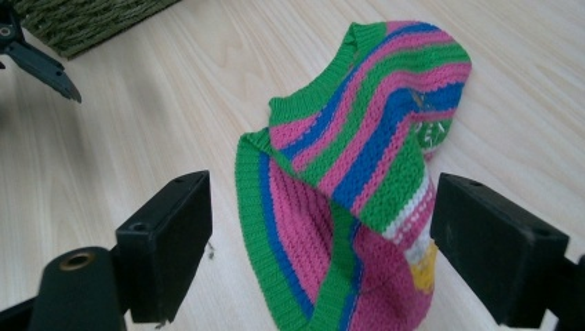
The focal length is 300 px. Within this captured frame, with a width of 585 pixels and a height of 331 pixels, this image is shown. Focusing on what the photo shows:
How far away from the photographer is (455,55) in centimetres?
19.8

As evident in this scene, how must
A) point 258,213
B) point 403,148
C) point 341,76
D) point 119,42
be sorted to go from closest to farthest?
1. point 403,148
2. point 258,213
3. point 341,76
4. point 119,42

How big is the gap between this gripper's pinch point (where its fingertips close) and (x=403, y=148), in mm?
48

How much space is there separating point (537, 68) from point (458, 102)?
0.071 m

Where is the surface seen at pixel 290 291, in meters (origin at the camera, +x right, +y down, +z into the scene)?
(-0.001, 0.075, 0.178)

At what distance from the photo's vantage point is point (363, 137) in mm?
153

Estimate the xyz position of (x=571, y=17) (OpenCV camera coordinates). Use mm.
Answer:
(201, -107, 215)

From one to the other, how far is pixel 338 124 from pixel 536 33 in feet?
0.553

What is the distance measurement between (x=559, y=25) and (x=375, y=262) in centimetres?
21.9

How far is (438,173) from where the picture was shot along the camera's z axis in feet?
0.629

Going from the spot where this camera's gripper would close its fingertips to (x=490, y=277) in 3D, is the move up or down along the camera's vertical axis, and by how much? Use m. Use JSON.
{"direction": "down", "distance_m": 0.021}

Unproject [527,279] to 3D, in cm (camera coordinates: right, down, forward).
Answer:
(5.0, 2.4, 6.3)

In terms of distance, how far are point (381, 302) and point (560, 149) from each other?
0.148 metres

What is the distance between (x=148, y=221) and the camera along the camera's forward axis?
0.067 metres

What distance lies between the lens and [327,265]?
181 mm

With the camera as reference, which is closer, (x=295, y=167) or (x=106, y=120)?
(x=295, y=167)

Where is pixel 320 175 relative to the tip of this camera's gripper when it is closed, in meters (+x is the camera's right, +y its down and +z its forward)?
(0.006, -0.001, 0.047)

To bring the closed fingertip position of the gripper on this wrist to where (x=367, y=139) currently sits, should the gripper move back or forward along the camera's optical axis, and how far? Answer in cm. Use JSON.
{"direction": "forward", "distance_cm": 3.7}

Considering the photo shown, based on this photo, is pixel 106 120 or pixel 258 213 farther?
pixel 106 120

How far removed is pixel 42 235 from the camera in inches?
8.96

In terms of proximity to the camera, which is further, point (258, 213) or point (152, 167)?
point (152, 167)

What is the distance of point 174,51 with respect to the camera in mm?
275

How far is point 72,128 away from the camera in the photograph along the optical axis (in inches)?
10.35

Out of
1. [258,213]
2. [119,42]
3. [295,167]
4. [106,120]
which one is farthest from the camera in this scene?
[119,42]

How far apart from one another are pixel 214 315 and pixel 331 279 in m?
0.076

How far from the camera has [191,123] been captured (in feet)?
0.794

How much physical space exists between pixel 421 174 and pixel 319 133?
75 mm
